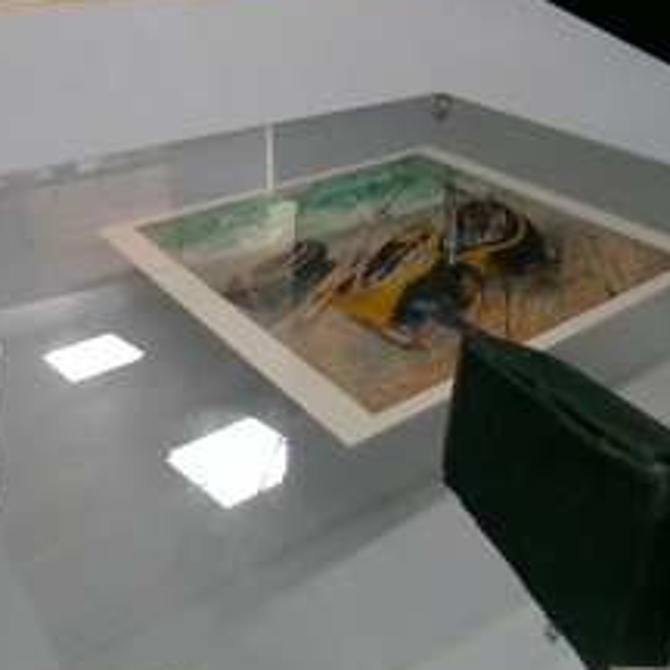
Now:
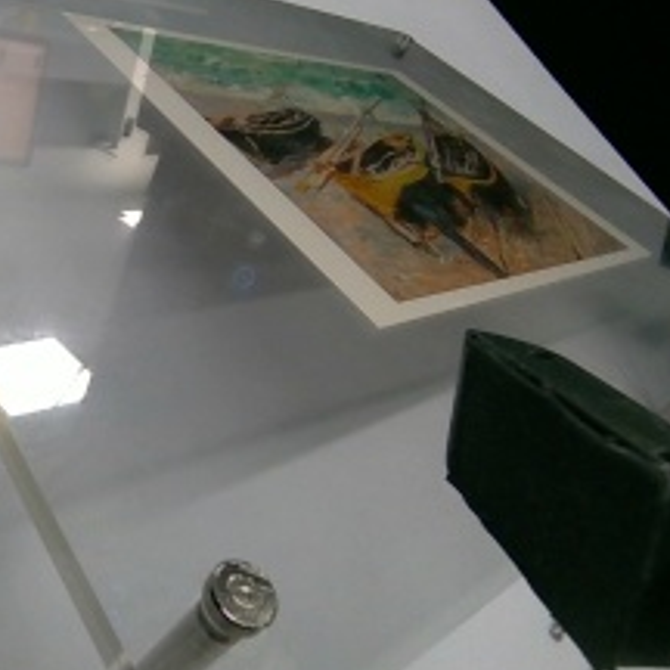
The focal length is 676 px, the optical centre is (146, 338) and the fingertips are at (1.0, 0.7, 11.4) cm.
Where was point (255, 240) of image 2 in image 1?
[245, 392]
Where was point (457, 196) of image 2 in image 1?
[468, 274]
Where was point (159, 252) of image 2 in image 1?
[159, 434]
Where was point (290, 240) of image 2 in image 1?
[275, 384]
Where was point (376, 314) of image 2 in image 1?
[349, 433]
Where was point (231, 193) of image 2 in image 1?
[227, 355]
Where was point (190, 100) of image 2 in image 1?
[200, 274]
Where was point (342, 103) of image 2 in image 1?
[355, 213]
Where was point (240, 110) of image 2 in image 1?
[247, 265]
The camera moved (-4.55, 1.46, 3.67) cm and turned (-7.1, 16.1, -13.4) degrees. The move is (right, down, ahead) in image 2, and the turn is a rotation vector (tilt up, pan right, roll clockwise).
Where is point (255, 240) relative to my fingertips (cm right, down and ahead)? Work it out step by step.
Match in image 1: (245, 392)
Lens distortion: small
With the camera's turn undone = (245, 392) rotated by (7.1, -16.1, 13.4) degrees = (50, 307)
Shift in x = 50 - 255 = -205 px
Pixels from centre = 50 - 146 = -96 px
Depth = (focal length · move right - pixels from centre · move ahead) / shift = (676 · (-4.55) - (-96) · 3.67) / (-205) = (-3075.8 - (-352.32)) / (-205) = -2723.48 / (-205) = 13.3 cm
Right of the camera = (x - centre x) · depth / focal length = (255 - 146) · 13.3 / 676 = 2.1 cm
Down from the camera = (y - centre y) · depth / focal length = (240 - 338) · 13.3 / 676 = -1.9 cm
From the fingertips = (right, down, depth) - fingertips = (2.1, -1.9, 13.3) - (1.0, 0.7, 11.4) = (1.1, -2.6, 1.9) cm
Would the fingertips close on that exact spot? no
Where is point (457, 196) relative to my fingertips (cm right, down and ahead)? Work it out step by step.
Match in image 1: (468, 274)
Lens distortion: small
With the camera's turn undone = (468, 274) rotated by (7.1, -16.1, 13.4) degrees = (276, 248)
Shift in x = 276 - 457 = -181 px
Pixels from centre = 276 - 146 = 130 px
Depth = (focal length · move right - pixels from centre · move ahead) / shift = (676 · (-4.55) - 130 · 3.67) / (-181) = (-3075.8 - 477.1) / (-181) = -3552.9 / (-181) = 19.6 cm
Right of the camera = (x - centre x) · depth / focal length = (457 - 146) · 19.6 / 676 = 9.0 cm
Down from the camera = (y - centre y) · depth / focal length = (196 - 338) · 19.6 / 676 = -4.1 cm
From the fingertips = (right, down, depth) - fingertips = (9.0, -4.1, 19.6) - (1.0, 0.7, 11.4) = (8.0, -4.8, 8.2) cm
Would the fingertips close on that exact spot? no
